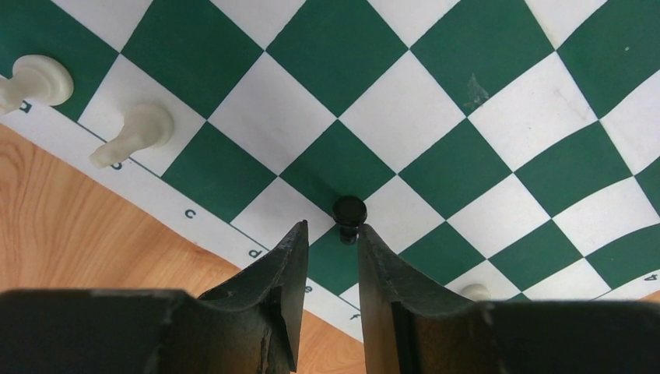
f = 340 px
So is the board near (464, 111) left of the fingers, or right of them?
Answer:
right
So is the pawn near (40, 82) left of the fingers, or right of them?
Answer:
left
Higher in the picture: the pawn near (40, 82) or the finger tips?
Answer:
the pawn near (40, 82)
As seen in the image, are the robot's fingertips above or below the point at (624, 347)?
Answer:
above
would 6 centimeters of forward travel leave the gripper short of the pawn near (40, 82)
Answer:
no
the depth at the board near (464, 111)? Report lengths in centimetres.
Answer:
13.5
